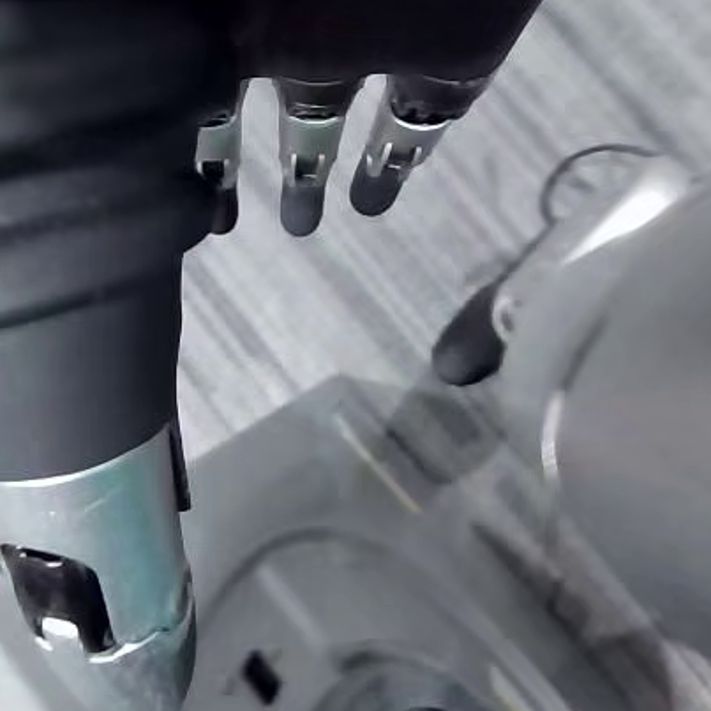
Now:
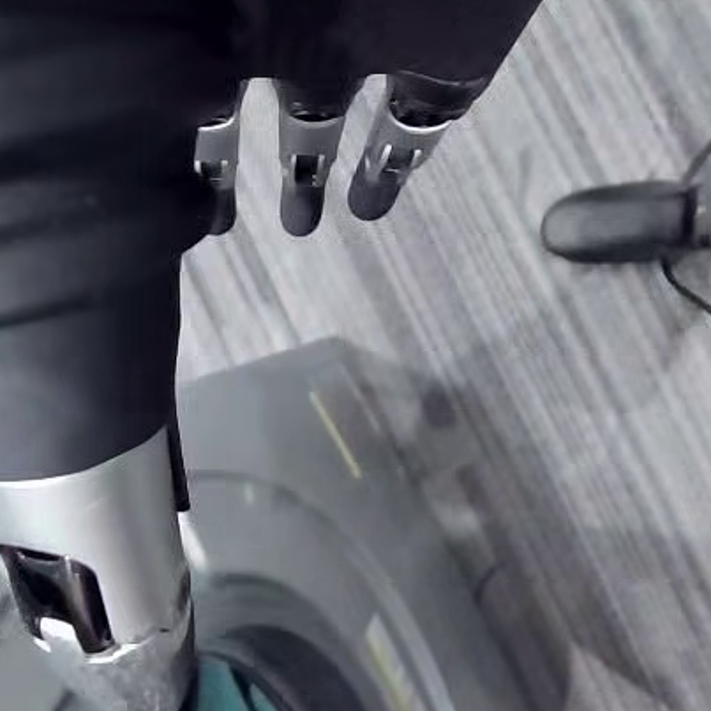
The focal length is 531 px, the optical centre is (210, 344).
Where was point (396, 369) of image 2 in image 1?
[405, 394]
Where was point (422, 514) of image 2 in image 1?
[473, 541]
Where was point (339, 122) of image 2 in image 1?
on the gripper
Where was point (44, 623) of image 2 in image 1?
on the gripper
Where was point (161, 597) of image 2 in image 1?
on the gripper
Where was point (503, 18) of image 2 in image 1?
on the gripper
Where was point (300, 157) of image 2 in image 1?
on the gripper
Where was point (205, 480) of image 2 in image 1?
[292, 545]
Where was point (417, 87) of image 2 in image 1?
on the gripper
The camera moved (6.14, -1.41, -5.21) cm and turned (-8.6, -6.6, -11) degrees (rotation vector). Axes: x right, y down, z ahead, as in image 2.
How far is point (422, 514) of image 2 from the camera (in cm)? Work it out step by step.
Same point in image 1: (473, 541)
Lens distortion: small
With the camera's turn undone = (473, 541) rotated by (8.6, 6.6, 11) degrees = (501, 516)
Shift in x = 501 − 422 = 79 px
Pixels from centre = 501 − 210 = 291 px
Depth = (focal length × move right − pixels from centre × move ahead) / shift = (531 × 6.14 − 291 × (-5.21)) / 79 = (3260.34 − (-1516.11)) / 79 = 4776.45 / 79 = 60.5 cm
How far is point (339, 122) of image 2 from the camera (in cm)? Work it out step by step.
Same point in image 1: it moves with the camera, so can't triangulate
Estimated depth ≈ 13.9 cm
